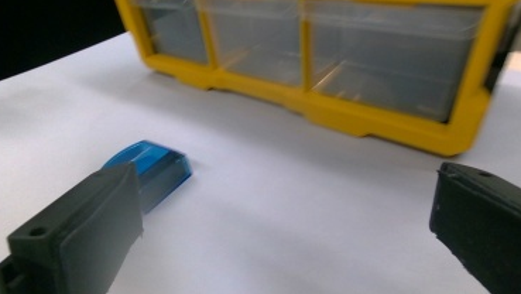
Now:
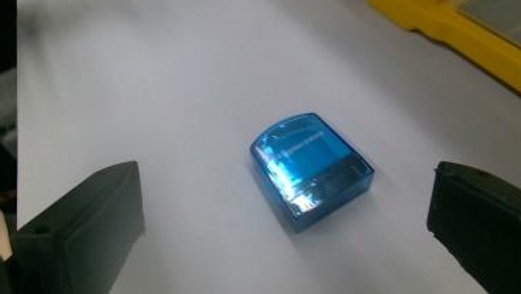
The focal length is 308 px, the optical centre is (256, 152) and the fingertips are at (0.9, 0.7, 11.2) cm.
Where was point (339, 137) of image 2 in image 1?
[161, 147]
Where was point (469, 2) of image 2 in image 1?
[228, 64]
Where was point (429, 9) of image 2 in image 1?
[211, 73]
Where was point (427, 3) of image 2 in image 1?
[208, 71]
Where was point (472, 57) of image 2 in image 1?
[242, 91]
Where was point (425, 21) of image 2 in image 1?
[211, 80]
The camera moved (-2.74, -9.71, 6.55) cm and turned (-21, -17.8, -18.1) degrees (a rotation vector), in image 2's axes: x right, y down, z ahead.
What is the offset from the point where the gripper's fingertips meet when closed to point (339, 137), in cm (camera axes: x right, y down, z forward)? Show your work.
Same point in image 1: (161, 147)
Lens distortion: small
With the camera's turn undone = (161, 147) rotated by (21, 17.8, 18.1) degrees = (280, 16)
Parallax in y = 16 - 137 = -121 px
Pixels from centre = 16 - 152 = -136 px
Depth = (focal length * move down - pixels from centre * move ahead) / parallax = (308 * (-9.71) - (-136) * 6.55) / (-121) = (-2990.68 - (-890.8)) / (-121) = -2099.88 / (-121) = 17.4 cm
Right of the camera = (x - centre x) * depth / focal length = (339 - 256) * 17.4 / 308 = 4.7 cm
Down from the camera = (y - centre y) * depth / focal length = (137 - 152) * 17.4 / 308 = -0.8 cm
Offset = (right, down, depth) - fingertips = (4.7, -0.8, 17.4) - (0.9, 0.7, 11.2) = (3.8, -1.5, 6.2) cm
Between the fingers? no
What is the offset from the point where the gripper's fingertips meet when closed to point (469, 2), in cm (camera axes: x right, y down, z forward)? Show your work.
Same point in image 1: (228, 64)
Lens distortion: small
With the camera's turn undone = (228, 64) rotated by (21, 17.8, 18.1) degrees = (386, -74)
Parallax in x = 386 - 469 = -83 px
Pixels from centre = 386 - 256 = 130 px
Depth = (focal length * move right - pixels from centre * move ahead) / parallax = (308 * (-2.74) - 130 * 6.55) / (-83) = (-843.92 - 851.5) / (-83) = -1695.42 / (-83) = 20.4 cm
Right of the camera ≈ 14.2 cm
Down from the camera ≈ -10.1 cm
Offset = (right, down, depth) - fingertips = (14.2, -10.1, 20.4) - (0.9, 0.7, 11.2) = (13.3, -10.8, 9.2) cm
Between the fingers? no
